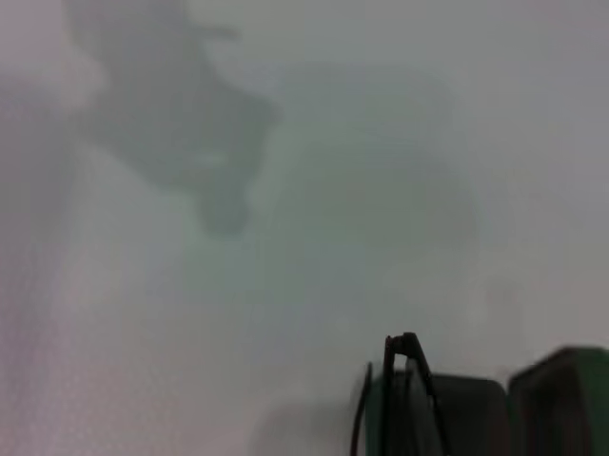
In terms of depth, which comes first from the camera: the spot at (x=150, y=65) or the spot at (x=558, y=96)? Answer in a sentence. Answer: Out of the spot at (x=150, y=65) and the spot at (x=558, y=96), closest to the camera is the spot at (x=150, y=65).
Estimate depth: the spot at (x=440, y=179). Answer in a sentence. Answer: From the viewpoint of this photo, the spot at (x=440, y=179) is 30.1cm away.
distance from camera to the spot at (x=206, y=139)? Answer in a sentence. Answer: In this image, the depth of the spot at (x=206, y=139) is roughly 25.6cm.
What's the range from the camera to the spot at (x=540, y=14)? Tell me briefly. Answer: The spot at (x=540, y=14) is at a depth of 40.5cm.
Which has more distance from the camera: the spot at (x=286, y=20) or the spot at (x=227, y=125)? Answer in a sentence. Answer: As for the spot at (x=227, y=125) and the spot at (x=286, y=20), the farther away is the spot at (x=286, y=20).
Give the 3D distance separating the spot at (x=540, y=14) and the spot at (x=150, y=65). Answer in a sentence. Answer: As the crow flies, the spot at (x=540, y=14) to the spot at (x=150, y=65) is 28.3cm.
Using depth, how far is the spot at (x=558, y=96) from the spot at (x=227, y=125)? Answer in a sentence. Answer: The segment joining the spot at (x=558, y=96) and the spot at (x=227, y=125) has a length of 22.9cm.
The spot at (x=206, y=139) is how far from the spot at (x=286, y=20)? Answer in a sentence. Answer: Going straight from the spot at (x=286, y=20) to the spot at (x=206, y=139) covers 9.6cm.
